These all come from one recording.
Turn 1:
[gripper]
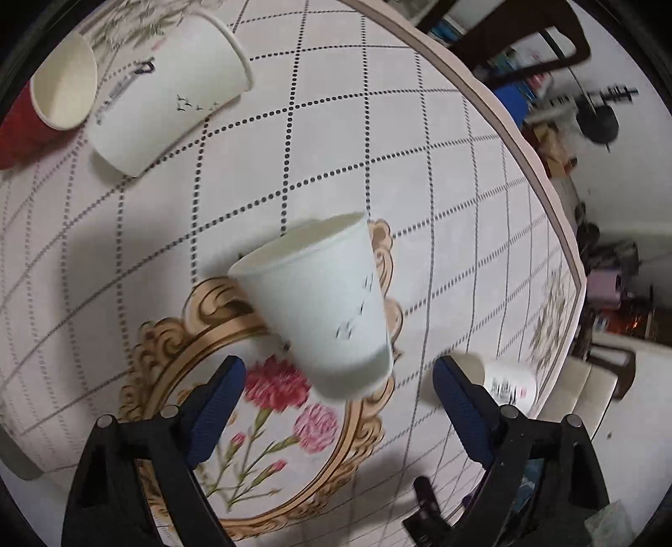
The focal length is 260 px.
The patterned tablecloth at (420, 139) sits 7.3 inches from the camera.
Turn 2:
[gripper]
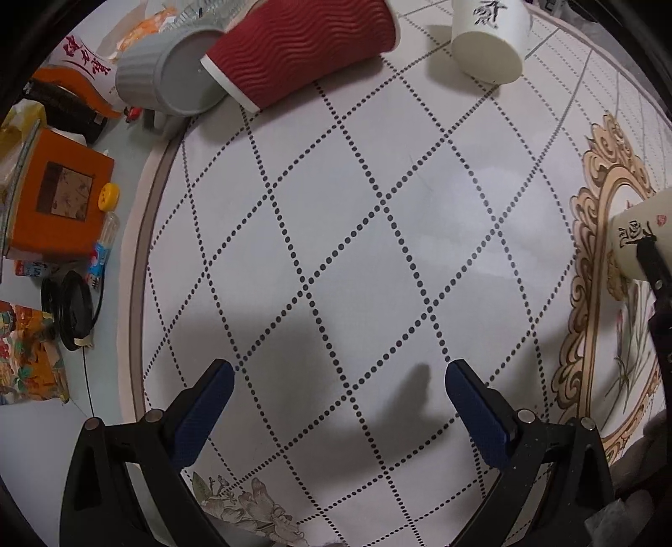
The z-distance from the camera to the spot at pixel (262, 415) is 5.6 inches.
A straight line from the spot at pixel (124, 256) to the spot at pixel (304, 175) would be 6.9 inches long.
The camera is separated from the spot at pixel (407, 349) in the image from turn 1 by 8.0 inches.
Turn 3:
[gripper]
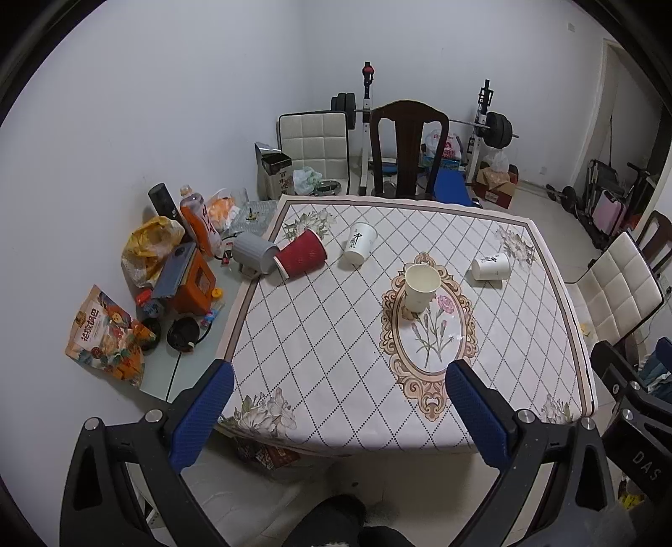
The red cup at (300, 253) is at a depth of 23.0 inches.
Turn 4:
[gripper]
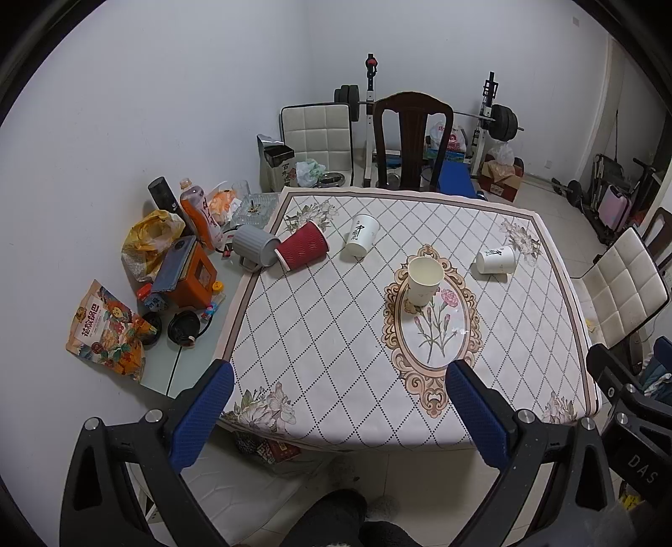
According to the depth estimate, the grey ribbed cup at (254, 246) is 22.6 inches from the camera.
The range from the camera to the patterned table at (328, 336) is 20.0 inches.
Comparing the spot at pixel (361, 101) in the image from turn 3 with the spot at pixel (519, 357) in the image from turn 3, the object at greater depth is the spot at pixel (361, 101) in the image from turn 3.
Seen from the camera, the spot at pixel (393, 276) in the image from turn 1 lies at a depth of 7.5 inches.
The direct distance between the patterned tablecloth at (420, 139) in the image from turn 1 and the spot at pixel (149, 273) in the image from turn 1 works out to 9.1 inches.
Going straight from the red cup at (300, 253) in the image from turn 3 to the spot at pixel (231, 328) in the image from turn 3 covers 9.2 inches.
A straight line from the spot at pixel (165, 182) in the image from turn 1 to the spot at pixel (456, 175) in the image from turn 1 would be 9.2 inches long.
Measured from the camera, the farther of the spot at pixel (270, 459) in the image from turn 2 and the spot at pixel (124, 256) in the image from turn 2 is the spot at pixel (124, 256) in the image from turn 2.
